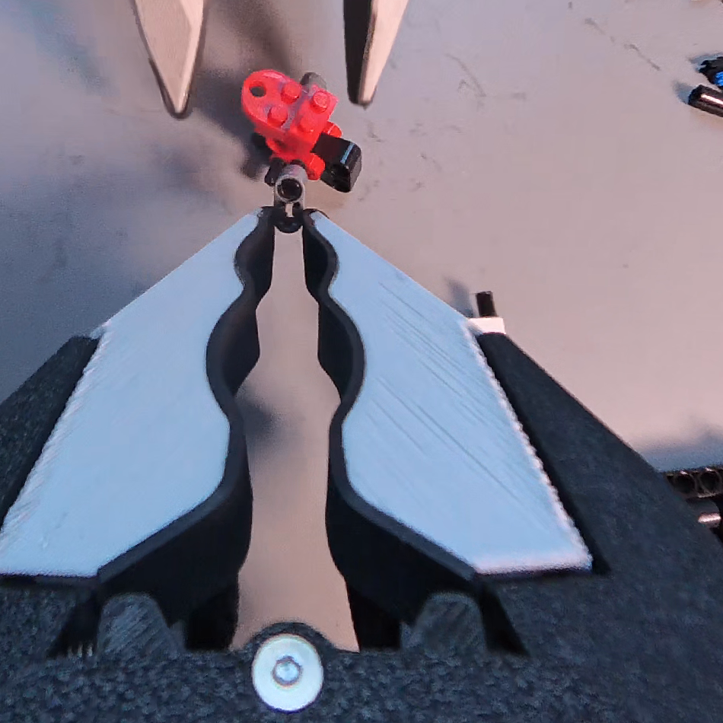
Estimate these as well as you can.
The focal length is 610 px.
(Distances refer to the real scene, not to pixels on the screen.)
Q: Next, the distance between the point at (x=270, y=53) and the point at (x=17, y=497).
A: 16 cm
Q: What's the depth of the point at (x=270, y=53) in this frame?
A: 18 cm
Q: What's farther from the viewpoint: the point at (x=87, y=314) or the point at (x=110, y=415)?
A: the point at (x=87, y=314)
Q: Let me know the depth of the point at (x=17, y=497).
A: 7 cm
Q: From where the camera is, is the point at (x=611, y=179) the more distant one compared to the point at (x=374, y=309)?
A: yes
Q: Is the point at (x=374, y=377) less than 15 cm from the camera?
A: yes
Q: For the log: distance between the point at (x=110, y=415) and the point at (x=374, y=377)?
A: 4 cm
